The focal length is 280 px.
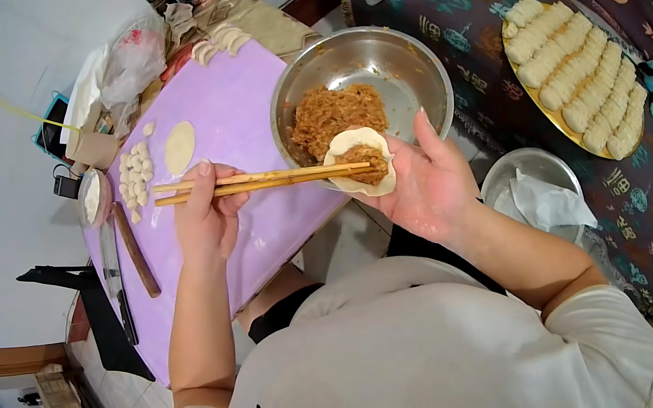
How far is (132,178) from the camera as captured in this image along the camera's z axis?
514 mm

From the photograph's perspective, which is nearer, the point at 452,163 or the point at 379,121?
the point at 452,163

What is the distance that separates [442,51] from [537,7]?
0.297 m

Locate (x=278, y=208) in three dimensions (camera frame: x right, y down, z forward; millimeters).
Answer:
(-75, 8, 434)

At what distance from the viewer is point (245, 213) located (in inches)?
17.69

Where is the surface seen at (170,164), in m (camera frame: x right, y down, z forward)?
(-0.320, -0.074, 0.509)

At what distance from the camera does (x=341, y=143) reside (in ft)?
0.909

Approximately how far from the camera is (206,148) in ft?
1.601

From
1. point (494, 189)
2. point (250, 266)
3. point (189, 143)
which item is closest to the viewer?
point (250, 266)

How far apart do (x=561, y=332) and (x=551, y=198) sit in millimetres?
518

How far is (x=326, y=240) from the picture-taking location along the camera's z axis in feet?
3.114

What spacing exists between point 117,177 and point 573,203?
1093 mm

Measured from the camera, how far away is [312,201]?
1.404 feet

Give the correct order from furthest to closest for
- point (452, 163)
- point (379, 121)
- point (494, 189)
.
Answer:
point (494, 189) → point (379, 121) → point (452, 163)

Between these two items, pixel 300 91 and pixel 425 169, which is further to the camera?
pixel 300 91

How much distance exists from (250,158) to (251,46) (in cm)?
24.2

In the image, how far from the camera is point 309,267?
958mm

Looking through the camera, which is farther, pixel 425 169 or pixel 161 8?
pixel 161 8

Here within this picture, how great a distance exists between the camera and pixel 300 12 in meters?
0.977

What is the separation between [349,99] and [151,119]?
461 millimetres

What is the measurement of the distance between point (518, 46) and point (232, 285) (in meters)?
0.702

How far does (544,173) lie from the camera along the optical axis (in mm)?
570

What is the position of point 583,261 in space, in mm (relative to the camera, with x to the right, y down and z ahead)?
(284, 72, 214)
